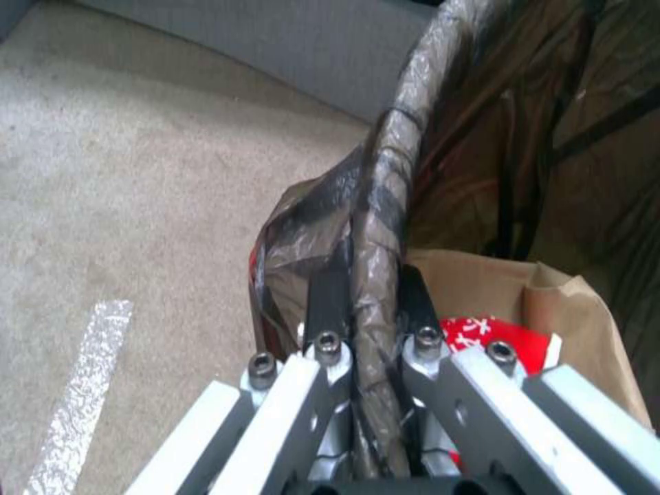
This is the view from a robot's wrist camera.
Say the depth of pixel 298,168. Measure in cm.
58.3
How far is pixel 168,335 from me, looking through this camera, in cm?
43.7
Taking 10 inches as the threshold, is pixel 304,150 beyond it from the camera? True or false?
true
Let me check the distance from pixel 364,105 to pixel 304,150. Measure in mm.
129
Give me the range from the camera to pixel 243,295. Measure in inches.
18.7
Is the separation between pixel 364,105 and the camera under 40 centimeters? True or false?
false
